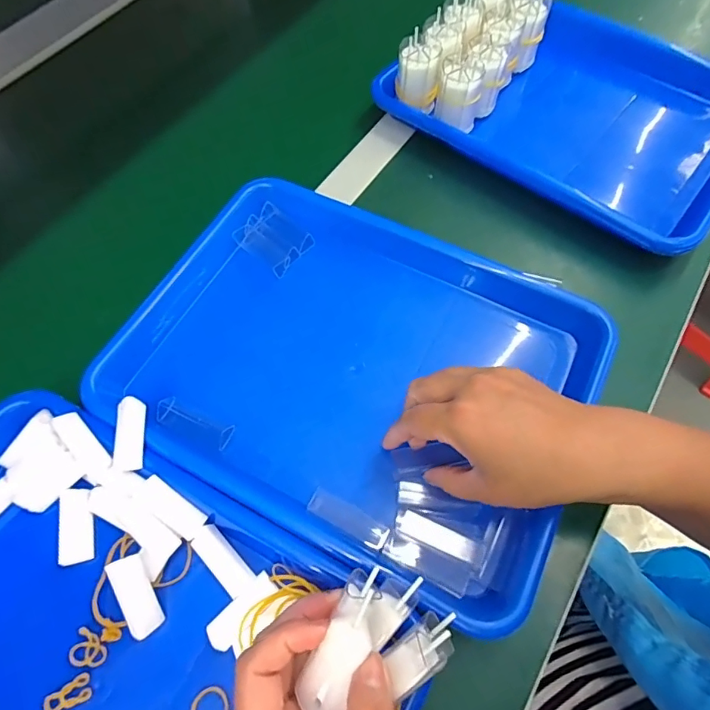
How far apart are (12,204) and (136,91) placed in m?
0.717

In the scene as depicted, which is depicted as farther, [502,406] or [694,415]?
[694,415]

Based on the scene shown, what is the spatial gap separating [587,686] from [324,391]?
0.258m

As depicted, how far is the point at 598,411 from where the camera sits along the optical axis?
0.265 m

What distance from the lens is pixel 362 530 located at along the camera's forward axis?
305mm

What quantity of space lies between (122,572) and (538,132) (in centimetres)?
56.7

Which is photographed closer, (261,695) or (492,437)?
(261,695)

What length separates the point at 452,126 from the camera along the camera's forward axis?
44.4 centimetres

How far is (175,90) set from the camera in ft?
3.468

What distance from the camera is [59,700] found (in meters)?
0.273

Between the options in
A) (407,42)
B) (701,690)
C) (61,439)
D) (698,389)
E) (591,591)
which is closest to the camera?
(701,690)

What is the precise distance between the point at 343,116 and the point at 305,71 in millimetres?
62

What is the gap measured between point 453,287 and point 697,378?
99.4 centimetres

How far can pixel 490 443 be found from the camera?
25.1 cm

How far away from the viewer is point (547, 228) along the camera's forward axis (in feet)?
1.450

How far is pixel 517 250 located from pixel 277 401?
0.270m

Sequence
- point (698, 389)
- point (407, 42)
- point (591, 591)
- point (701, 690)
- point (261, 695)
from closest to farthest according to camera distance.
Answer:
point (261, 695), point (701, 690), point (591, 591), point (407, 42), point (698, 389)

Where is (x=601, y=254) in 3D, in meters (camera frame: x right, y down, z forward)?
(0.220, -0.090, 0.426)

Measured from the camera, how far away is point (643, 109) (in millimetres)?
508

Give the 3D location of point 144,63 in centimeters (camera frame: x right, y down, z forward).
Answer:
(-44.3, -61.3, 100.1)

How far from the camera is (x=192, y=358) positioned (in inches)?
14.83

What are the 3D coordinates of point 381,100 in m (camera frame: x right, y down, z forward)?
(0.026, -0.250, 0.468)
